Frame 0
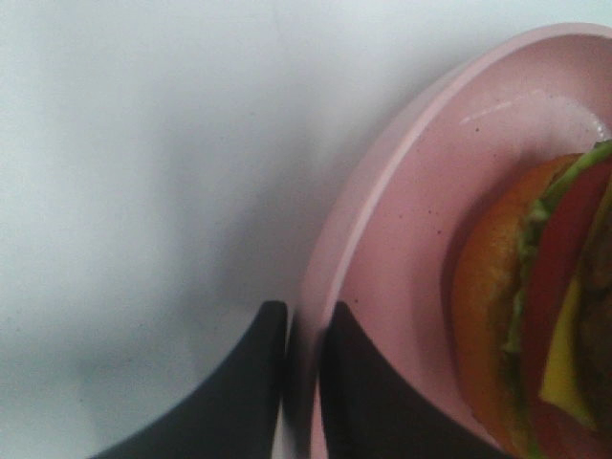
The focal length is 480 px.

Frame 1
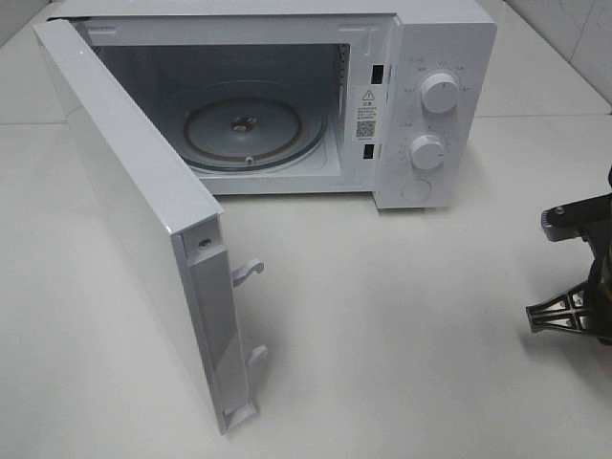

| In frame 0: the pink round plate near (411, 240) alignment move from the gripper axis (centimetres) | right: 3.2; up: 1.4 |
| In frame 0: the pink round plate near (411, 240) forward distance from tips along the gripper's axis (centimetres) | 2.8 |
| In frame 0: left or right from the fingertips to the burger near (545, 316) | right |
